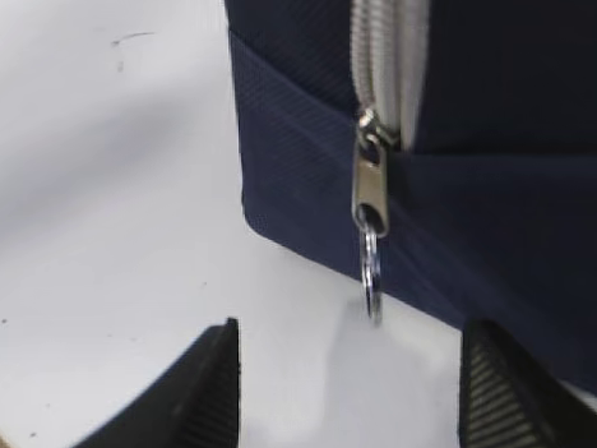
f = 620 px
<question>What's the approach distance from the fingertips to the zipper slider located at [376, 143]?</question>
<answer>Still 2.3 cm.</answer>
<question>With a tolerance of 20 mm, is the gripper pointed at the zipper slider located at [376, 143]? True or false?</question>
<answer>False.</answer>
